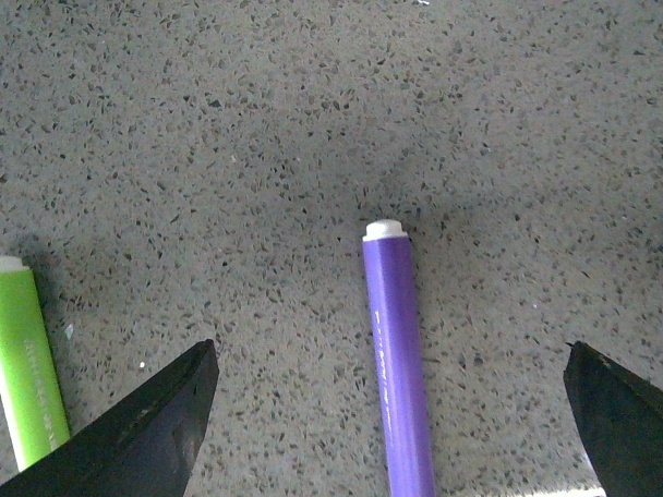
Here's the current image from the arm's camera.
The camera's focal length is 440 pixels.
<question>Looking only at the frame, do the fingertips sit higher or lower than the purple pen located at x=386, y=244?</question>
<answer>lower</answer>
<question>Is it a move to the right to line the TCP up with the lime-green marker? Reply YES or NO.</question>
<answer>NO</answer>
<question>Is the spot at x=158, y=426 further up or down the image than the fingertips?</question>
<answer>down</answer>
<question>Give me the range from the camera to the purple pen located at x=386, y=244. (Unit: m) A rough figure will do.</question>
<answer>0.14 m</answer>
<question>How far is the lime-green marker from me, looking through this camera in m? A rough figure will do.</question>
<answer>0.14 m</answer>
